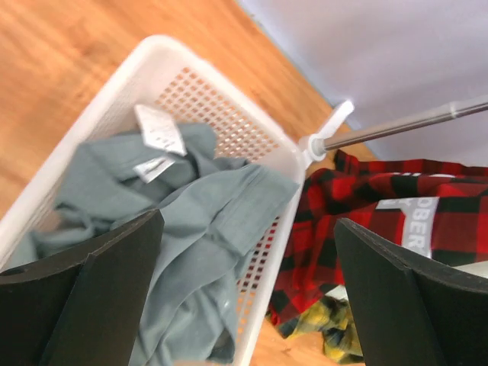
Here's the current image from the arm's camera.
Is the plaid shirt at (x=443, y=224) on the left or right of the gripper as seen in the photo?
right
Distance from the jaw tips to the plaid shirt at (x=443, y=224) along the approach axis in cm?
7.9 cm
